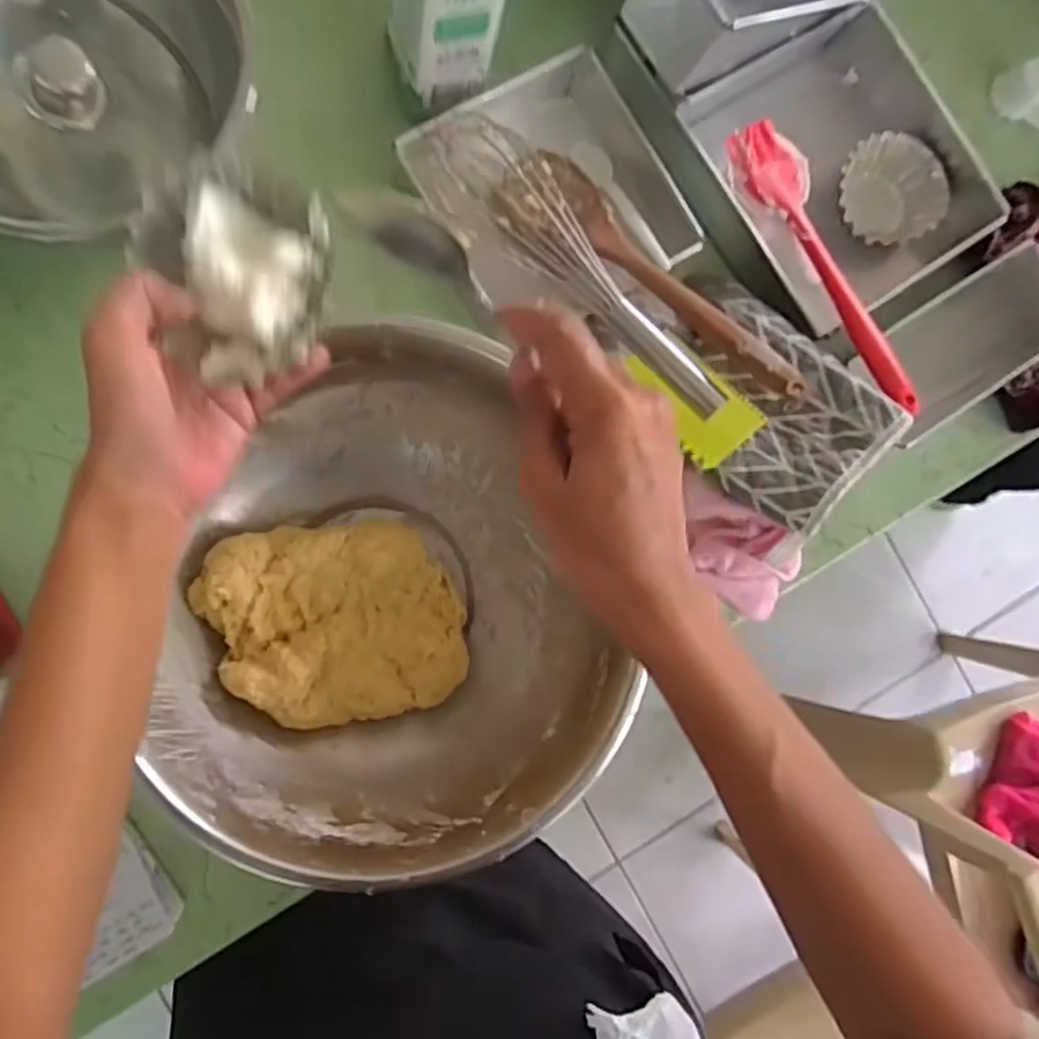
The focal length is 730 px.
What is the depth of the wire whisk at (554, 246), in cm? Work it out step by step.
Edge pixels: (428, 162), (727, 395)
Physical size across the view ≈ 28.7 cm
Size in pixels = √((727 − 428)² + (395 − 162)²) = 379 px
Distance = focal length × physical size / size in pixels = 730 × 28.7 / 379 = 55.3 cm
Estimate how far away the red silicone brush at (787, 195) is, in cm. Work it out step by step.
Edge pixels: (727, 137), (918, 413)
Physical size across the view ≈ 26.8 cm
Size in pixels = √((918 − 727)² + (413 − 137)²) = 336 px
Distance = focal length × physical size / size in pixels = 730 × 26.8 / 336 = 58.2 cm
